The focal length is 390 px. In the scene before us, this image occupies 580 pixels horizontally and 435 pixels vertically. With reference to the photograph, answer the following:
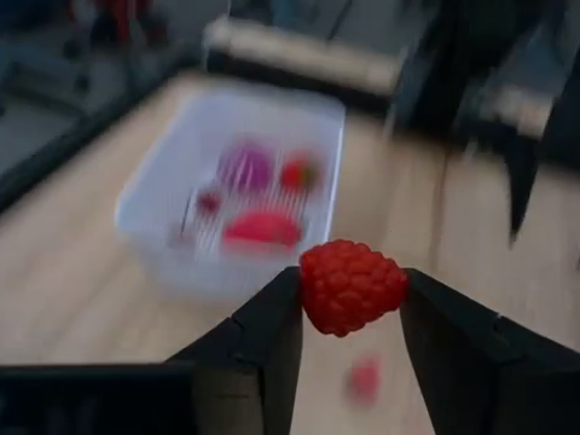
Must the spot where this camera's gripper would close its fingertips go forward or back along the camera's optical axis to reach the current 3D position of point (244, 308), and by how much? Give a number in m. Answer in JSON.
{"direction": "back", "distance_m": 0.029}

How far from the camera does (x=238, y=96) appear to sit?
1.307 feet

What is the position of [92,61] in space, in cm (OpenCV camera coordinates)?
(-108.6, -86.3, 222.7)

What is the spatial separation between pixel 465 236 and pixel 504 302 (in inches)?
3.14

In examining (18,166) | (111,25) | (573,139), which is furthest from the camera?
(111,25)

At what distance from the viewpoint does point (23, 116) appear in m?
1.839

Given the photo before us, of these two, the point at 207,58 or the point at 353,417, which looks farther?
the point at 207,58

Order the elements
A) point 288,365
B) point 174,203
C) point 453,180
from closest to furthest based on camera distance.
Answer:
point 288,365 → point 174,203 → point 453,180

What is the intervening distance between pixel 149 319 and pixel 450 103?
41.5 cm

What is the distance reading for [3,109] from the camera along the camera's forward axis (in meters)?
1.856

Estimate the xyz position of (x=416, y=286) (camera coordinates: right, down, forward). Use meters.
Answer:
(0.030, 0.017, 0.091)

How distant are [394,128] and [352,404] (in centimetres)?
35.4

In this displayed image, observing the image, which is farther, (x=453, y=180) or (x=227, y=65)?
(x=227, y=65)

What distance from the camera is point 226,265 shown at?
11.81 inches

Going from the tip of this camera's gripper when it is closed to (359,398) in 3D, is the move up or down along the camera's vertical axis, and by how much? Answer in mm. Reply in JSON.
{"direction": "down", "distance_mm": 111}

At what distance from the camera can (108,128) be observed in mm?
477

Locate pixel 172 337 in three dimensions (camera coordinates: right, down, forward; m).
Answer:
(-0.089, 0.092, 0.303)

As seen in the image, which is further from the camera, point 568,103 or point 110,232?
point 110,232

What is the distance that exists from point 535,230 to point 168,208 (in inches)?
14.91

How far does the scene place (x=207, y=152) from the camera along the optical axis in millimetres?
415

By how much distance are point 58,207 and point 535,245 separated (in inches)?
18.93

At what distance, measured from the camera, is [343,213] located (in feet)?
1.329

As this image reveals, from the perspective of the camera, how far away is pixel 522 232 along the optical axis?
1.323 feet

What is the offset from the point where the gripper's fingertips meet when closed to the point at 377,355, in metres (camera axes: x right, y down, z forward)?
(0.051, 0.088, 0.193)

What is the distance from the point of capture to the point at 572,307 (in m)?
0.342

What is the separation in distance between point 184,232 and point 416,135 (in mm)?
323

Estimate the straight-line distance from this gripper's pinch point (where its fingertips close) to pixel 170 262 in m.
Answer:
0.238
